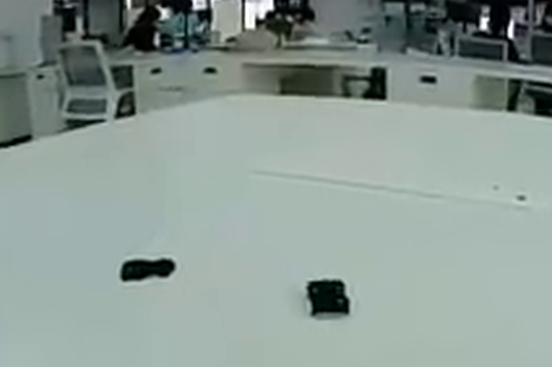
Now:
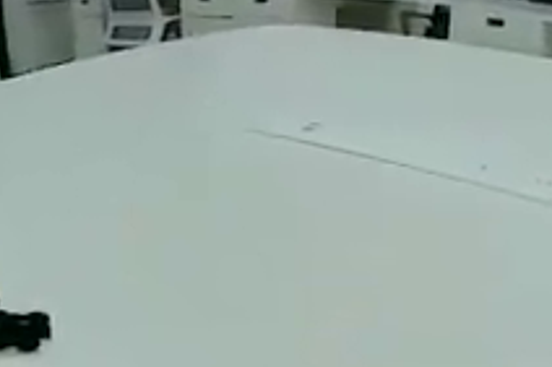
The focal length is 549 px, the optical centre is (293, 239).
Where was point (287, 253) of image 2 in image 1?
[296, 229]
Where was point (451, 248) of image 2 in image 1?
[392, 222]
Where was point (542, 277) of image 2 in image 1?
[448, 231]
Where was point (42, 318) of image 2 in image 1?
[163, 263]
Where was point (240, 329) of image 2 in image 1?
[280, 260]
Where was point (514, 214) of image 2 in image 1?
[431, 205]
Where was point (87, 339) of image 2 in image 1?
[193, 271]
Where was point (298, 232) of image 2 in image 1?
[299, 220]
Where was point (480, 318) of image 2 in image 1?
[411, 249]
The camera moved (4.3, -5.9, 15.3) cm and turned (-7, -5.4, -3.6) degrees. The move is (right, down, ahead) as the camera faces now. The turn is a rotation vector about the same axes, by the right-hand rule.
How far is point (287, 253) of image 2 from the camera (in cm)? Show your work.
Same point in image 1: (296, 229)
Lens distortion: small
Corrected for the turn = (296, 229) rotated by (7, 5.4, 3.6) degrees = (351, 163)
Disparity in y = 163 - 253 = -90 px
Pixels from centre = 163 - 239 = -76 px
Depth = (focal length × move down - pixels from centre × move ahead) / disparity = (549 × (-5.9) - (-76) × 15.3) / (-90) = (-3239.1 - (-1162.8)) / (-90) = -2076.3 / (-90) = 23.1 cm
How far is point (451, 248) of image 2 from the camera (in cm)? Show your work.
Same point in image 1: (392, 222)
Lens distortion: small
Corrected for the turn = (392, 222) rotated by (7, 5.4, 3.6) degrees = (451, 161)
Disparity in y = 161 - 248 = -87 px
Pixels from centre = 161 - 239 = -78 px
Depth = (focal length × move down - pixels from centre × move ahead) / disparity = (549 × (-5.9) - (-78) × 15.3) / (-87) = (-3239.1 - (-1193.4)) / (-87) = -2045.7 / (-87) = 23.5 cm
